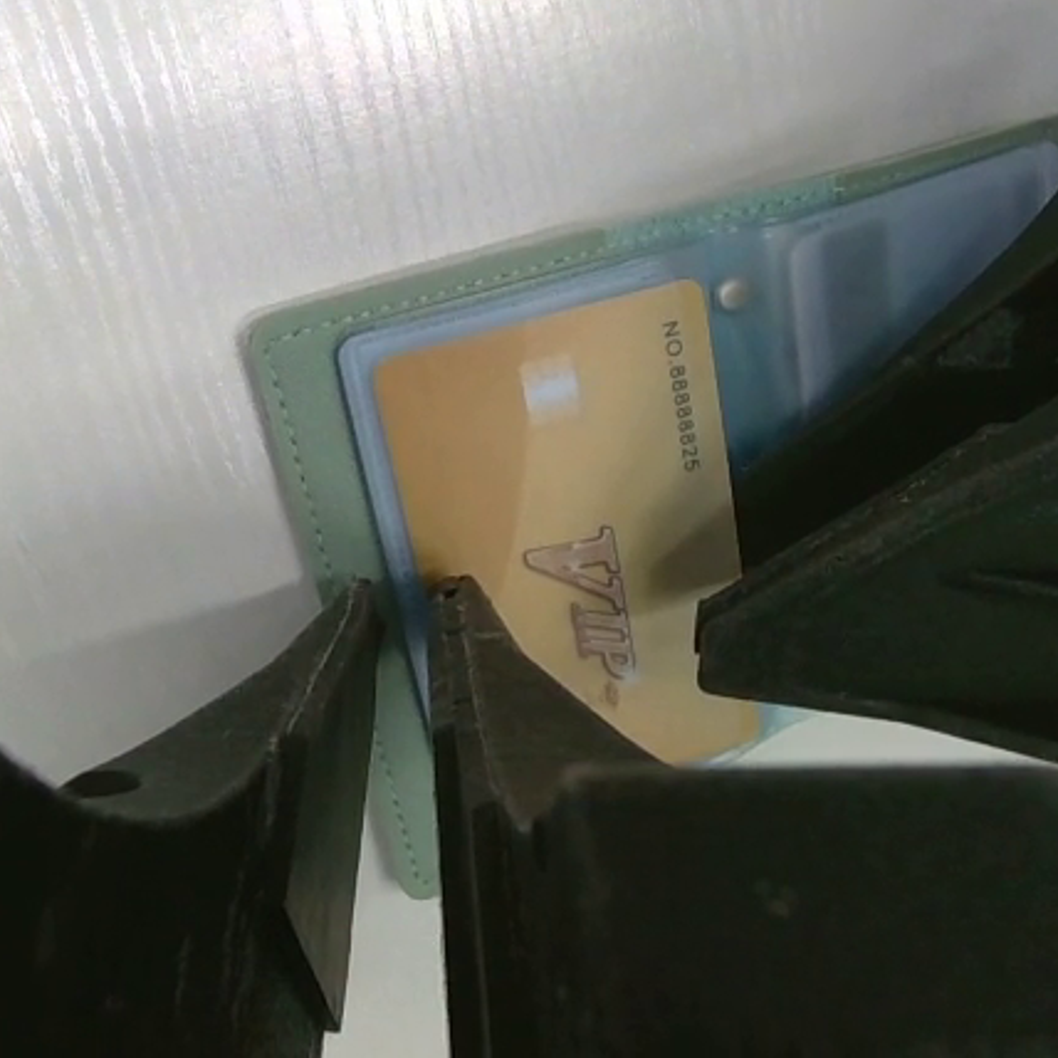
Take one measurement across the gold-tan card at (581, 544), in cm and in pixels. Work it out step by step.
True span ~ 5.2 cm
Edges: (429, 581), (732, 509)
Apparent span = sqrt((732 - 429)**2 + (581 - 509)**2) = 311 px
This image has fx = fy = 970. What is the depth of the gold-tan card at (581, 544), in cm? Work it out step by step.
Distance from the camera = focal length * true span / apparent span = 970 * 5.2 / 311 = 16.2 cm
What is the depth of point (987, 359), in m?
0.14
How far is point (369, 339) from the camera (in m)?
0.14
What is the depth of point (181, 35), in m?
0.13
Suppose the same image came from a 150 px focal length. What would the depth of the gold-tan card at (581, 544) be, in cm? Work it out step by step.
Distance from the camera = focal length * true span / apparent span = 150 * 5.2 / 311 = 2.5 cm
